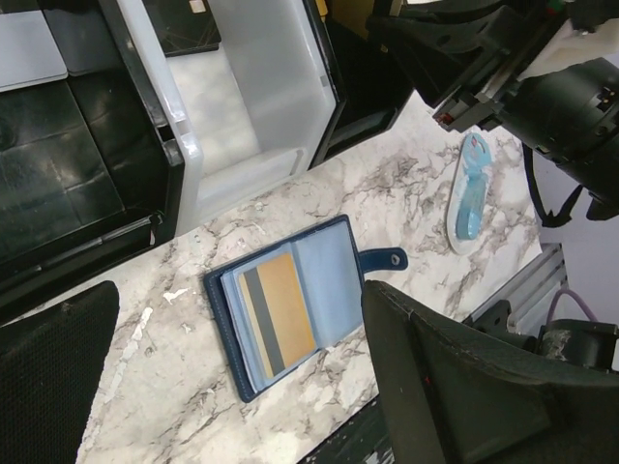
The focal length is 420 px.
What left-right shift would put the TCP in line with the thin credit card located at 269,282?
Right: 15 millimetres.
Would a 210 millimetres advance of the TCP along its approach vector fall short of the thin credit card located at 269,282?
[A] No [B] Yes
A
